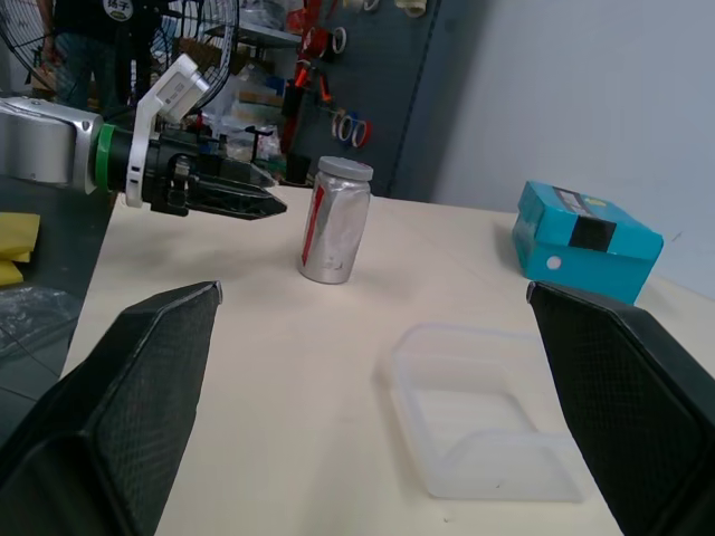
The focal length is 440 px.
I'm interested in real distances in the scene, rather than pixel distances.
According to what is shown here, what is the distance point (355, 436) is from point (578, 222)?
0.424 m

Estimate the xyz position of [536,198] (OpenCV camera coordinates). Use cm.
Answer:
(24.9, -9.3, 60.2)

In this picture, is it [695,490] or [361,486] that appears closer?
[695,490]

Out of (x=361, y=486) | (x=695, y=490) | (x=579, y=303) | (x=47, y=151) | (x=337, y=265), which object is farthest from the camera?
(x=337, y=265)

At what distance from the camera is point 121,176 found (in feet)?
1.089

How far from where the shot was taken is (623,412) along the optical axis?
69 millimetres

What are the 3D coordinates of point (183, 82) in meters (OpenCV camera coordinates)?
(-0.125, -0.136, 0.324)

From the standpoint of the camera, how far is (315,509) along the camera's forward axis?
20.9cm

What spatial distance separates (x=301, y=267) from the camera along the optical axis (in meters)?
0.451

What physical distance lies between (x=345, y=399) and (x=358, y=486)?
0.067 meters

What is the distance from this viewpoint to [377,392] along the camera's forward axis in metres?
0.296

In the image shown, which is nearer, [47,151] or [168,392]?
[168,392]

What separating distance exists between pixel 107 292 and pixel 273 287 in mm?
137

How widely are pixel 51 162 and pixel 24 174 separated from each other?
0.068 feet

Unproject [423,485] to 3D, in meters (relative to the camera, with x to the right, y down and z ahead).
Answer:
(0.037, 0.114, 0.231)

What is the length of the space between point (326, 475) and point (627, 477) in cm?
18.6

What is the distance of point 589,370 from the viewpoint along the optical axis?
0.256ft

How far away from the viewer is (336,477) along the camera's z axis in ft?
0.747

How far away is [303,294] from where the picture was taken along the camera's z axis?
41.6 cm

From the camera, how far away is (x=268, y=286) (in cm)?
41.6

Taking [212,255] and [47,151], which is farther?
[212,255]

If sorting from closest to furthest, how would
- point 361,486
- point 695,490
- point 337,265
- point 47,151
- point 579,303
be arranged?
point 695,490
point 579,303
point 361,486
point 47,151
point 337,265

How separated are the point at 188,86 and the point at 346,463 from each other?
0.280m
